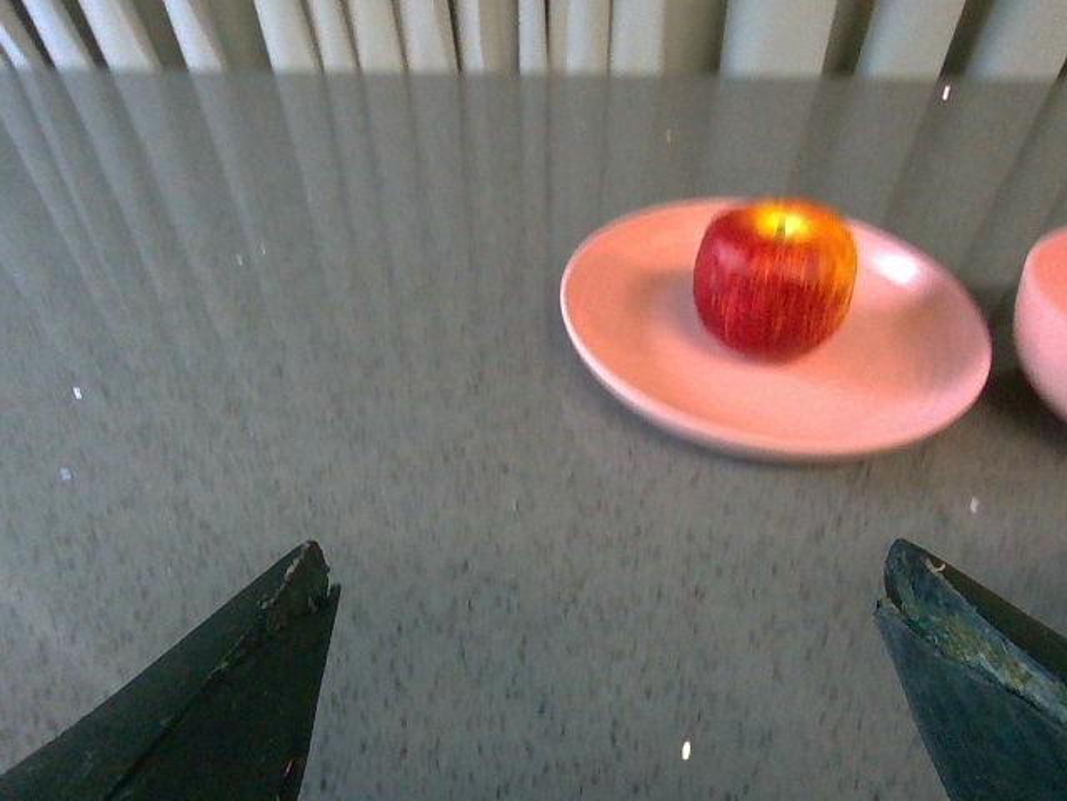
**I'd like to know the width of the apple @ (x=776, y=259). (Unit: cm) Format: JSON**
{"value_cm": 6.6}

